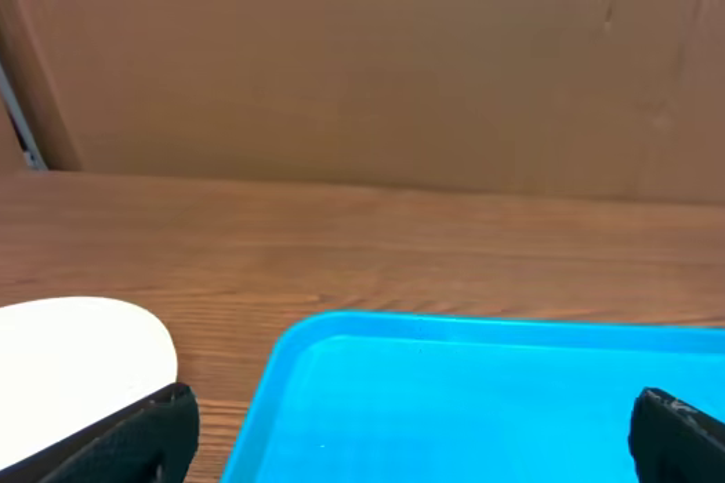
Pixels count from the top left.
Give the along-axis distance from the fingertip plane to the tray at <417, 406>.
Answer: Only counting the approach direction, the tray at <417, 406> is forward of the fingertip plane by 15.1 cm.
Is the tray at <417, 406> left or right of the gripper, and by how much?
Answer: The lateral shift required before the jaws line up with the tray at <417, 406> is 0.2 cm right.
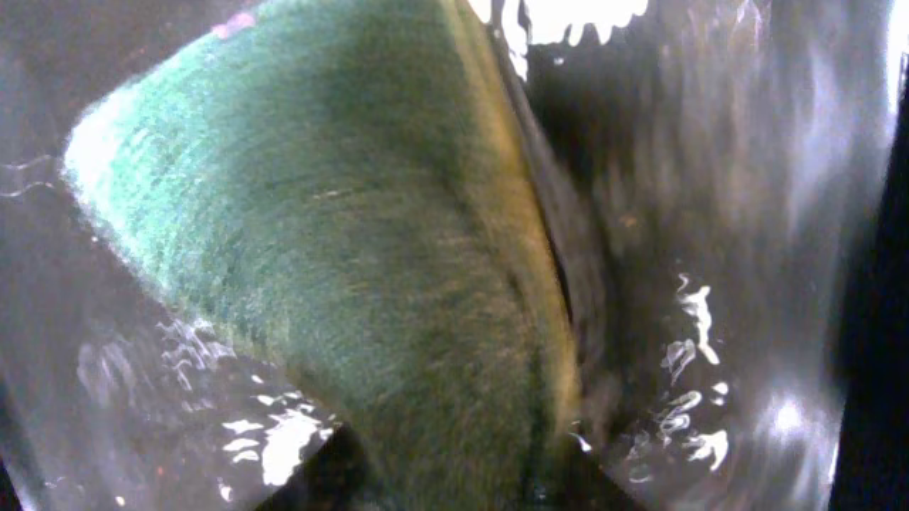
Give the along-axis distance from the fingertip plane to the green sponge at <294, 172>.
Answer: Only counting the approach direction, the green sponge at <294, 172> is forward of the fingertip plane by 0.7 cm.
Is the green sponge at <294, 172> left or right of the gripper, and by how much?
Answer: The lateral shift required before the jaws line up with the green sponge at <294, 172> is 2.7 cm left.
